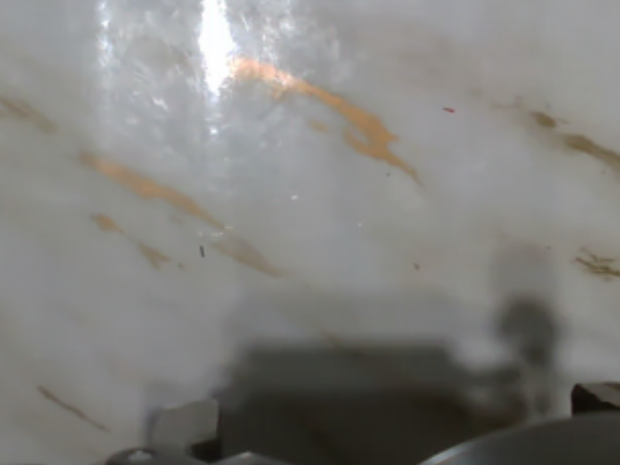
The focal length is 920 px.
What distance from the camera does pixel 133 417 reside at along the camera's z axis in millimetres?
427

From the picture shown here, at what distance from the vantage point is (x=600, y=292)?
443mm

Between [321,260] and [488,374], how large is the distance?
9.4cm

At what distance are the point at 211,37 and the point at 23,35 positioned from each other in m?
0.087

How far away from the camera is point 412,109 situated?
0.431 metres

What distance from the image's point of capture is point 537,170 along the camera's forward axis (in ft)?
1.434

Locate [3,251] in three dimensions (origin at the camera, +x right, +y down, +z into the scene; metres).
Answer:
(-0.142, 0.009, 0.418)

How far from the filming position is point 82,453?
42.6 cm

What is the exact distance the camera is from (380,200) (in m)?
0.432

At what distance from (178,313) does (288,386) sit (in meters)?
0.061

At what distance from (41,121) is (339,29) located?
5.67 inches

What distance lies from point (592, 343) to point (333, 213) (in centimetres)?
13.4

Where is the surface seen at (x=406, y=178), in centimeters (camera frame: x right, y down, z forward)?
(4.5, -2.5, 43.2)

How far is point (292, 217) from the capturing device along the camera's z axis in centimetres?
42.9

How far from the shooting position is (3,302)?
41.9 cm

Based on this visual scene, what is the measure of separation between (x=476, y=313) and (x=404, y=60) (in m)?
0.122

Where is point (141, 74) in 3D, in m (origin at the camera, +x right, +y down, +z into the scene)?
(-0.078, -0.073, 0.419)

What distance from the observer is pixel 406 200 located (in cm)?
43.3
